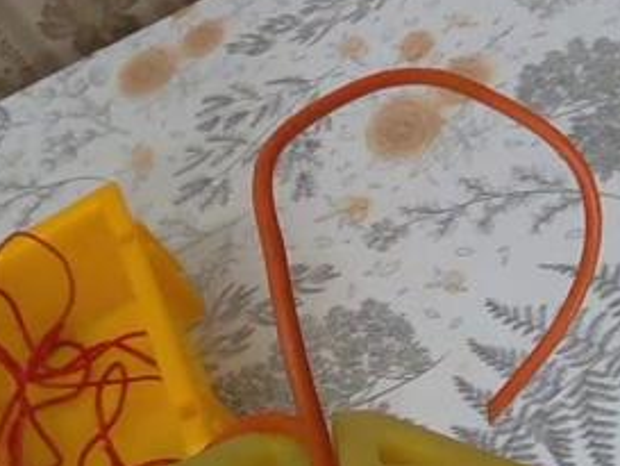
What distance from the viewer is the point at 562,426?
1.205 ft

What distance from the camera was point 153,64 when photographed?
21.83 inches

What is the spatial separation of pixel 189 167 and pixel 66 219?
0.110 m

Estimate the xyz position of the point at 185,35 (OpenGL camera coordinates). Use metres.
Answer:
(-0.080, 0.126, -0.558)

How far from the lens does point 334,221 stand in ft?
1.482

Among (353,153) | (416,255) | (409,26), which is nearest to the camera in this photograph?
(416,255)

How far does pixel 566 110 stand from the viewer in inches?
17.15

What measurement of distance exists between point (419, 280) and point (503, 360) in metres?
0.055

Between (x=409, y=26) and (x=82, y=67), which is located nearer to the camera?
(x=409, y=26)

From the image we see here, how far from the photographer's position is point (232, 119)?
1.668 feet

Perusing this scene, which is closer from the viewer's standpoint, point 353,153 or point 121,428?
point 121,428

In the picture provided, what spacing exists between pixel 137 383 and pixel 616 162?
0.250 metres

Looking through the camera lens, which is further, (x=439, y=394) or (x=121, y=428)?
(x=121, y=428)

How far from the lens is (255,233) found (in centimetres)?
46.4

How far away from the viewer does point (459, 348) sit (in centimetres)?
39.7

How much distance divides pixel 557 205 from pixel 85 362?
23.8 cm

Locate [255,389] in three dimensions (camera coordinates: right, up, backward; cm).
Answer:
(-2.5, -7.1, -42.1)

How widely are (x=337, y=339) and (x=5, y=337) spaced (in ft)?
0.521

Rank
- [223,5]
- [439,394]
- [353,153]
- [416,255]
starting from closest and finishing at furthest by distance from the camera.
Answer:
[439,394] < [416,255] < [353,153] < [223,5]

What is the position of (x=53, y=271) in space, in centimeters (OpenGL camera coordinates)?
(-12.0, -1.7, -42.2)

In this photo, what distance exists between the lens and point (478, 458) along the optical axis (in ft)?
0.266

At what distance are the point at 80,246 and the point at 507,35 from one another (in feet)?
0.813

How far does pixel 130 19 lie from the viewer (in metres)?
0.578
